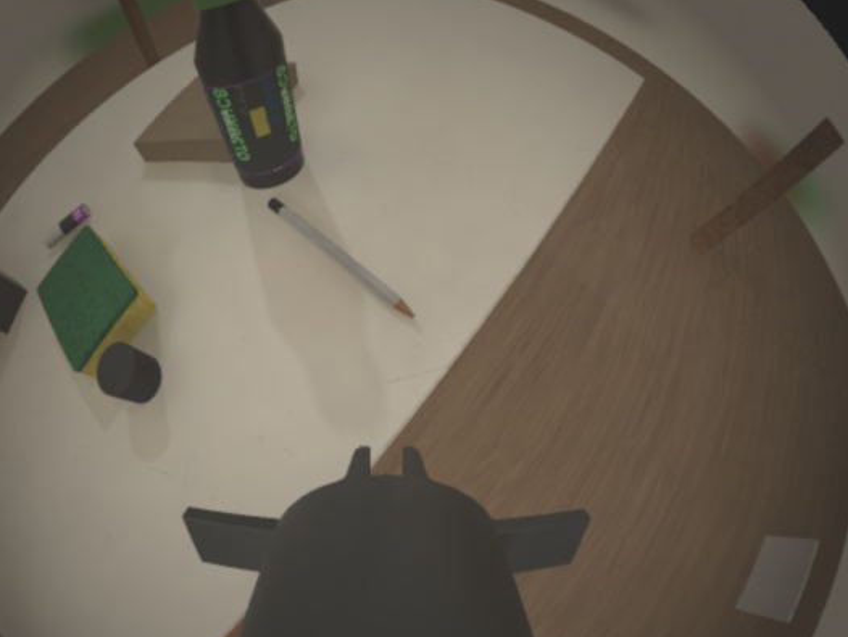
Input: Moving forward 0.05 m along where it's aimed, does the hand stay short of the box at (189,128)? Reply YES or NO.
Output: YES
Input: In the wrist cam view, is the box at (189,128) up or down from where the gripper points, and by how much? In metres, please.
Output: up 0.193 m
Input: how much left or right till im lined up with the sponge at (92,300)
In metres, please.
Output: left 0.173 m
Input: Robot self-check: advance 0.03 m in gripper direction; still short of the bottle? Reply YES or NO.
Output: YES
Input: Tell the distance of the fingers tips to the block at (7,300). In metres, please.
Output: 0.331 m
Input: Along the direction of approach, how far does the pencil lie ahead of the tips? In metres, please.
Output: 0.073 m
